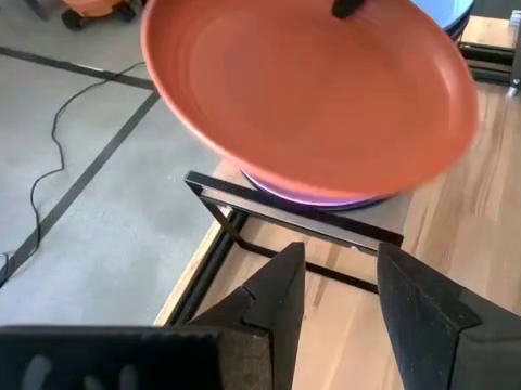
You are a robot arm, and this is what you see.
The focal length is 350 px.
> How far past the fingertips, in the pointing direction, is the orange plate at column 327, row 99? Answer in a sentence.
In the gripper's forward direction, the gap from the tips to the orange plate at column 327, row 99 measures 13.6 cm.
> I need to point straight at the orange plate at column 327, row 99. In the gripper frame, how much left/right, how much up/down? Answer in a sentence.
In the end effector's frame, pointing the fingers straight at the orange plate at column 327, row 99 calls for a shift of 0.2 cm left and 3.8 cm up.
